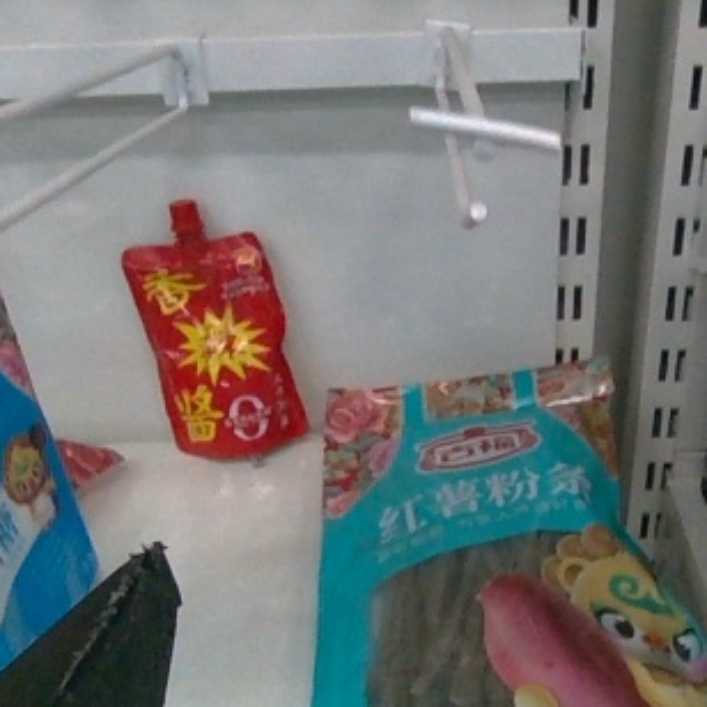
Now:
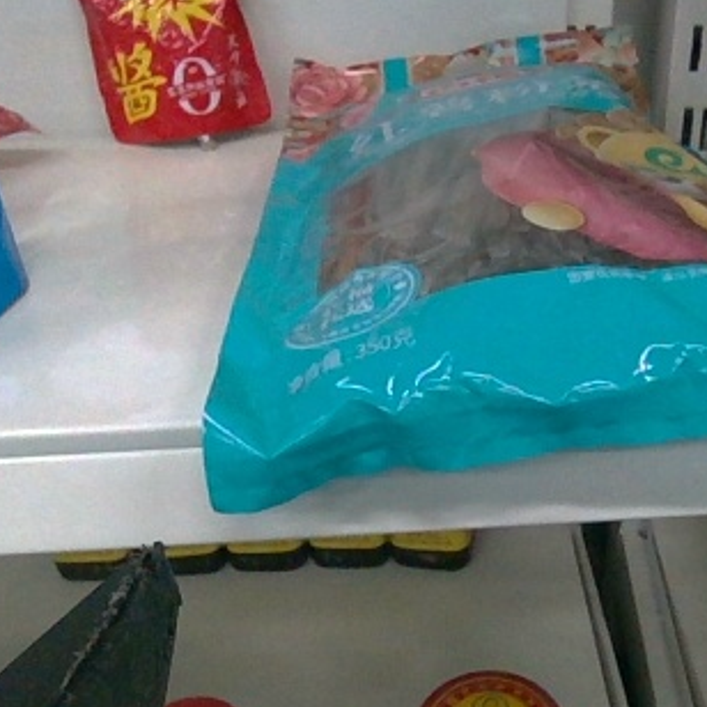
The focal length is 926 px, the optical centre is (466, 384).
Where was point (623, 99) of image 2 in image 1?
[596, 503]
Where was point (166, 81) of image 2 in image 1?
[223, 415]
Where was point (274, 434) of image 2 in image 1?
out of view
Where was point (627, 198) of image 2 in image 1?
[592, 666]
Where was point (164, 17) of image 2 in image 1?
[222, 365]
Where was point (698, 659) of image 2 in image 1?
out of view
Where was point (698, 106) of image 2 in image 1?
[666, 407]
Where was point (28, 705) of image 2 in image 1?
on the gripper
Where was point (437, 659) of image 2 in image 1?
out of view
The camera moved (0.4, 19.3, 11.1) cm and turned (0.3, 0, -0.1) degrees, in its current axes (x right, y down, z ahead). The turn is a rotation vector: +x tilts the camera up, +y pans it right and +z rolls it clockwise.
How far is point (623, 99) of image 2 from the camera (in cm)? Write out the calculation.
In image 1: (596, 503)
Lens distortion: small
Without the rotation = (596, 503) rotated by (-0.3, 0, 0.1) degrees = (596, 508)
Parallax in y = 508 - 99 = 409 px
Pixels from centre = 508 - 384 = 124 px
Depth = (focal length * move down - pixels from centre * move ahead) / parallax = (926 * 19.3 - 124 * 11.1) / 409 = (17871.8 - 1376.4) / 409 = 16495.4 / 409 = 40.3 cm
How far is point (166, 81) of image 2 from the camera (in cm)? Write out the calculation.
In image 1: (223, 415)
Lens distortion: small
Without the rotation = (223, 415) rotated by (-0.3, 0, 0.1) degrees = (223, 419)
Parallax in y = 419 - 81 = 338 px
Pixels from centre = 419 - 384 = 35 px
Depth = (focal length * move down - pixels from centre * move ahead) / parallax = (926 * 19.3 - 35 * 11.1) / 338 = (17871.8 - 388.5) / 338 = 17483.3 / 338 = 51.7 cm
